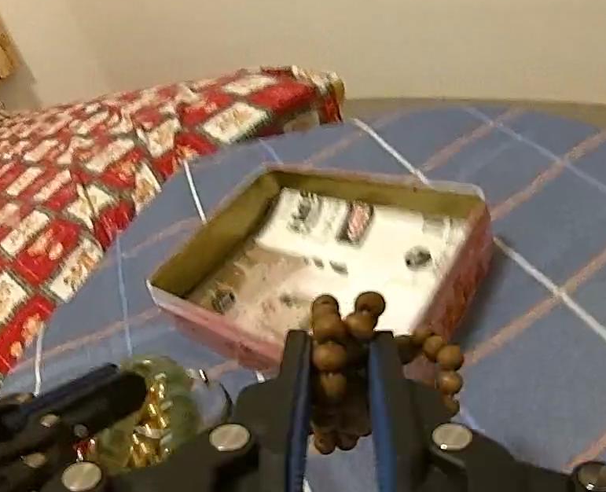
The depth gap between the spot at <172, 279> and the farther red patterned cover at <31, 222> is 23.4 centimetres.
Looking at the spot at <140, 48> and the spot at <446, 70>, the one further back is the spot at <140, 48>.
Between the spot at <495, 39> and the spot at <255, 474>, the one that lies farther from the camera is the spot at <495, 39>.
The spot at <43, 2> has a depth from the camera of 192.6 centimetres.
